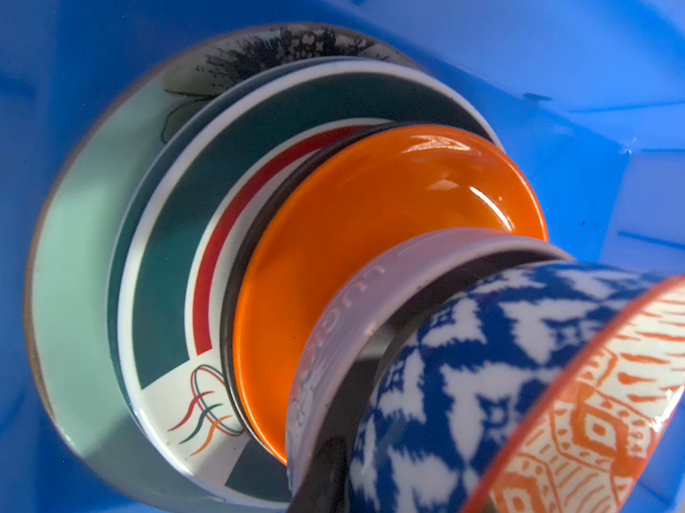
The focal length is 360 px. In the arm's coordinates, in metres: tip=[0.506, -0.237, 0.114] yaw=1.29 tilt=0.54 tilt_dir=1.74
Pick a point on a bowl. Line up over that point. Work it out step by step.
Bowl: at (419, 180)
Where the gripper would land: (308, 356)
Error right in the picture ≈ 0.043 m
Error up in the picture ≈ 0.065 m
Picture right, in the arm's axes = (cos(yaw), sin(yaw)) = (cos(1.29), sin(1.29)) = (0.277, 0.961)
Picture up, in the arm's axes = (-sin(yaw), cos(yaw)) = (-0.961, 0.277)
Move = error right × picture right + error up × picture up = 0.043 × (0.277, 0.961) + 0.065 × (-0.961, 0.277) = (-0.051, 0.059) m
New position = tip + move = (0.506, -0.237) + (-0.051, 0.059) = (0.455, -0.178) m
Length of the move = √((-0.051)² + 0.059²) = 0.078 m
Lined up before moving (within 0.02 m)? 0.078 ≥ 0.02, so no
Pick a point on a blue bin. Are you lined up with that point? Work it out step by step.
Blue bin: at (658, 140)
Where the gripper would land: (308, 356)
Error right in the picture ≈ 0.255 m
Error up in the picture ≈ 0.085 m
Picture right, in the arm's axes = (cos(yaw), sin(yaw)) = (cos(1.29), sin(1.29)) = (0.277, 0.961)
Picture up, in the arm's axes = (-sin(yaw), cos(yaw)) = (-0.961, 0.277)
Move = error right × picture right + error up × picture up = 0.255 × (0.277, 0.961) + 0.085 × (-0.961, 0.277) = (-0.011, 0.269) m
New position = tip + move = (0.506, -0.237) + (-0.011, 0.269) = (0.495, 0.032) m
Length of the move = √((-0.011)² + 0.269²) = 0.269 m
Lined up (within 0.02 m)? 0.269 ≥ 0.02, so no
